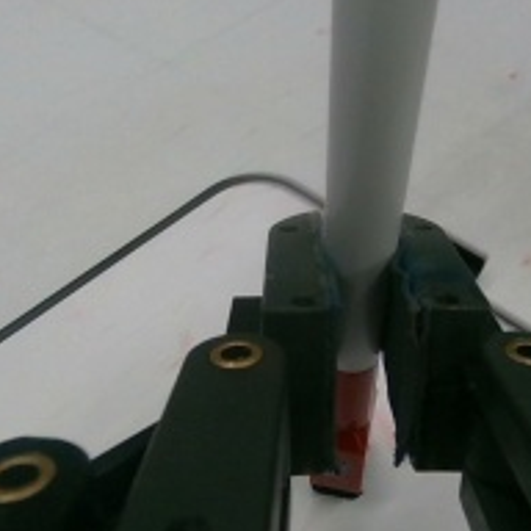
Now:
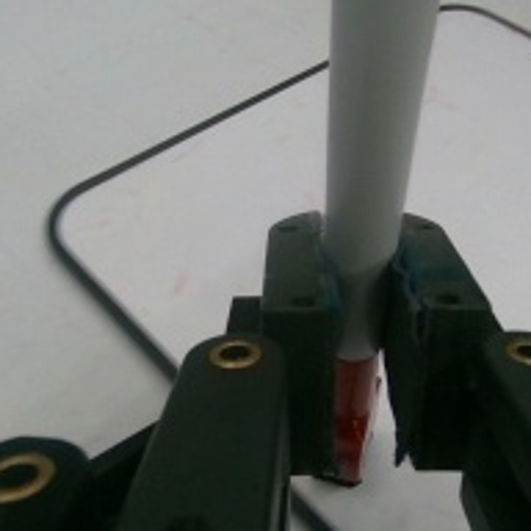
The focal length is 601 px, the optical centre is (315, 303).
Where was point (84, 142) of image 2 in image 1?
out of view
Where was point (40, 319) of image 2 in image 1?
out of view
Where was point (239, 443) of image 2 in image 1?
on the gripper
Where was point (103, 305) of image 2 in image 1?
out of view
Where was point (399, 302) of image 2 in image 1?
on the gripper
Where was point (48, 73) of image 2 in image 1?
out of view
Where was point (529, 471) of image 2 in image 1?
on the gripper
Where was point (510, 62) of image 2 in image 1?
hidden
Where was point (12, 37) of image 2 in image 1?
out of view
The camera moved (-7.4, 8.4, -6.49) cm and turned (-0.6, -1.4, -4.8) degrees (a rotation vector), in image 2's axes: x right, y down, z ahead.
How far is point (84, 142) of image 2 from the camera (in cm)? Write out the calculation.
In image 1: out of view, so can't triangulate
Depth by eye ~ 19.5 cm
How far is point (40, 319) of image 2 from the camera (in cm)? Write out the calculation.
In image 1: out of view, so can't triangulate
Depth by eye ~ 15.3 cm
